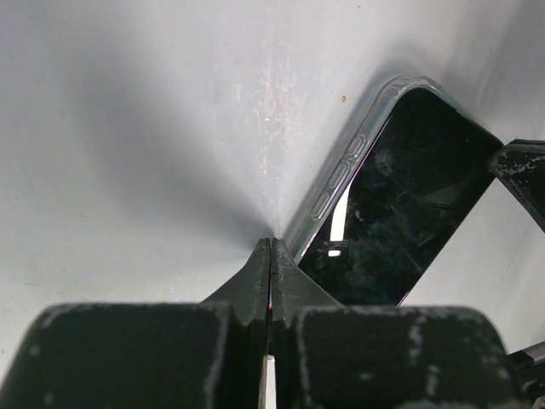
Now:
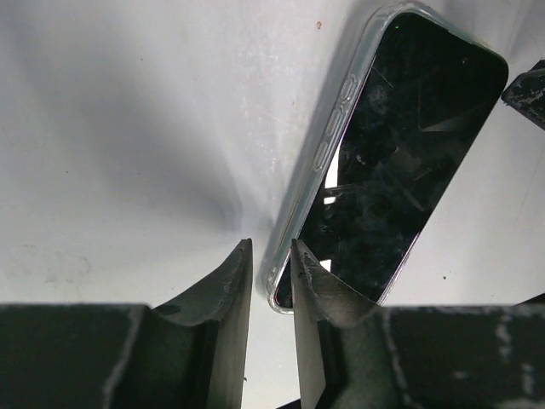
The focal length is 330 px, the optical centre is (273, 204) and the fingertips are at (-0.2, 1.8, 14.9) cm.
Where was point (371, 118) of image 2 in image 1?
[375, 178]
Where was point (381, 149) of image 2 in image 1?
[379, 209]
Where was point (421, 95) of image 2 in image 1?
[424, 164]
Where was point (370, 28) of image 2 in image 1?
[384, 94]
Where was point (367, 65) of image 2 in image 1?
[378, 128]
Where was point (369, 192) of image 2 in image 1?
[362, 248]
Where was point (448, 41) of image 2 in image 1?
[453, 119]
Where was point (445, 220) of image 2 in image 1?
[432, 282]
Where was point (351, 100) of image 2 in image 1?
[358, 158]
